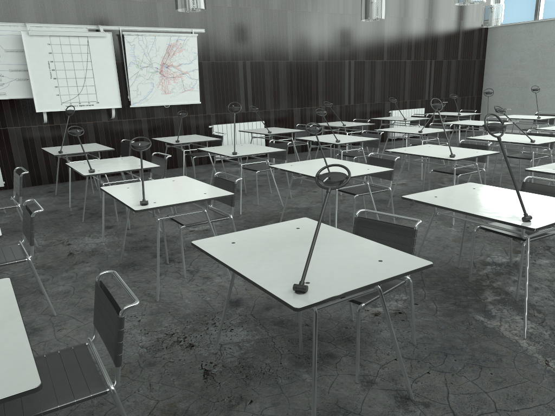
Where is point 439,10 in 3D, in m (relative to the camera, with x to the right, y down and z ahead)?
(3.69, -4.51, 10.96)

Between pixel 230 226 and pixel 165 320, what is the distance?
1.95 metres

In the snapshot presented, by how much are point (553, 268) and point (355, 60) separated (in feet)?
24.0

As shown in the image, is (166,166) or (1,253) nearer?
(1,253)

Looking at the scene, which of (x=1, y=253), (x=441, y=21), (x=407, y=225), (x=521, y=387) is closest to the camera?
(x=521, y=387)

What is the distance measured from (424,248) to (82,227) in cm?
338

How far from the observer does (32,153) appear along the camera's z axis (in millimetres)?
7034

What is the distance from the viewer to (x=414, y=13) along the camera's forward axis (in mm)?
10586

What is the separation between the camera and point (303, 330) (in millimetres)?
2798

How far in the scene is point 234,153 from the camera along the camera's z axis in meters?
5.13

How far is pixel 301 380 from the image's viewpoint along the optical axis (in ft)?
7.69

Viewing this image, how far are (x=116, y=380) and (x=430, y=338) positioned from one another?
1740mm

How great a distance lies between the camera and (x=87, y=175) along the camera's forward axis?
4224 millimetres

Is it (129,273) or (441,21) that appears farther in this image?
(441,21)

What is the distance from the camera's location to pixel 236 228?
4.75 metres

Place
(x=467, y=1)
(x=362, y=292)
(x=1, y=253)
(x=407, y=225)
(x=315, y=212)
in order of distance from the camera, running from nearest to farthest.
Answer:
1. (x=362, y=292)
2. (x=1, y=253)
3. (x=407, y=225)
4. (x=315, y=212)
5. (x=467, y=1)

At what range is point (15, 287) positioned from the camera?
3.52 meters

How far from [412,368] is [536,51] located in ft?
36.4

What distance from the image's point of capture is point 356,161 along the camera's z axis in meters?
8.42

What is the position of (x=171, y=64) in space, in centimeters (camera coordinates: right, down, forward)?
(-171, -232, 776)

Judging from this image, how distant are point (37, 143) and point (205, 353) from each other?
5709 millimetres

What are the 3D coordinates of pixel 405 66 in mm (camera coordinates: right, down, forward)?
(2850, -3165, 10733)

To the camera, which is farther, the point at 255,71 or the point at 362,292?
the point at 255,71
